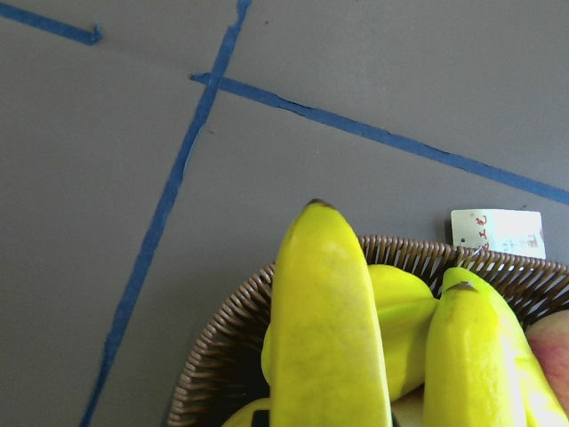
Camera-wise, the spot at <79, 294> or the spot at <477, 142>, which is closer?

the spot at <79, 294>

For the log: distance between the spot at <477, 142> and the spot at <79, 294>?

about 29.9 cm

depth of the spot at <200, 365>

about 22.3 cm

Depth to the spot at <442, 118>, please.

about 30.8 cm

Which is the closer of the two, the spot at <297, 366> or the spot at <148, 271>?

the spot at <297, 366>

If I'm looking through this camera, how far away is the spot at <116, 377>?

about 25.8 cm

